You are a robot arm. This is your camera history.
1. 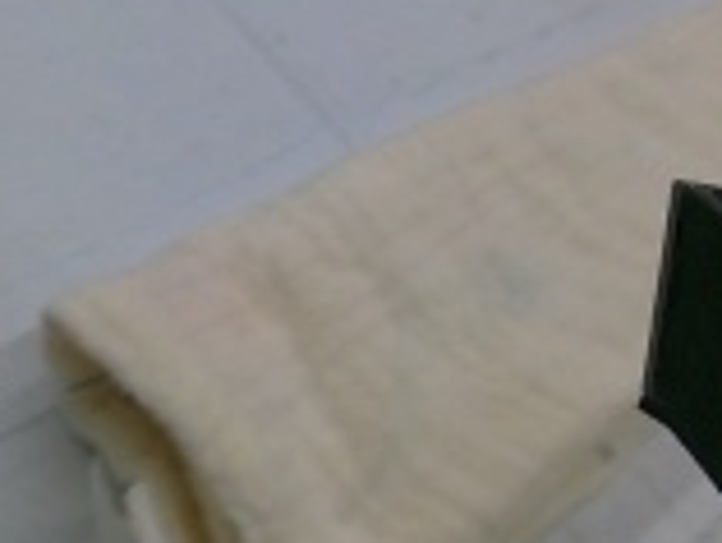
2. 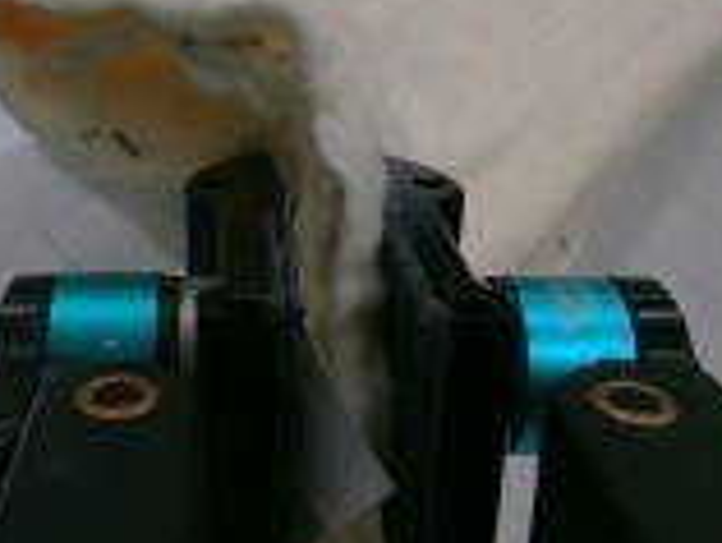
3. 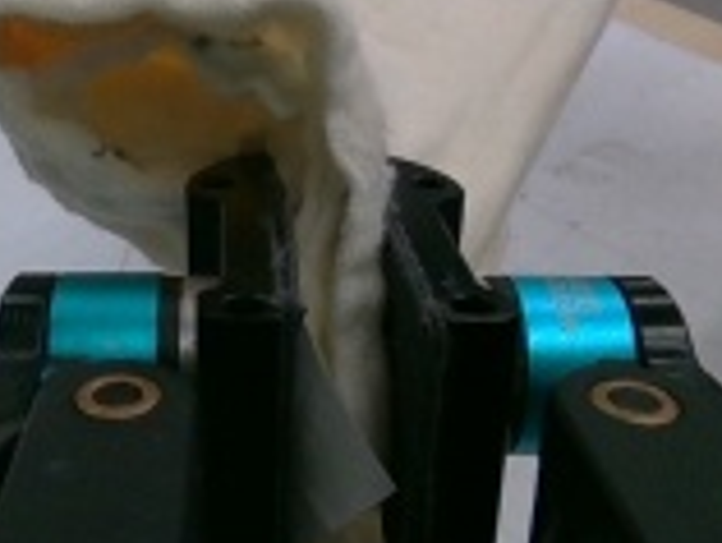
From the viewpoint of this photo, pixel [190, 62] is twelve centimetres away.
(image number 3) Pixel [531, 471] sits twenty-nine centimetres from the camera.
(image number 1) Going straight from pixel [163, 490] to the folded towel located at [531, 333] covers seven centimetres.
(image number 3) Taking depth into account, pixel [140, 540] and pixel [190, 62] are seven centimetres apart.
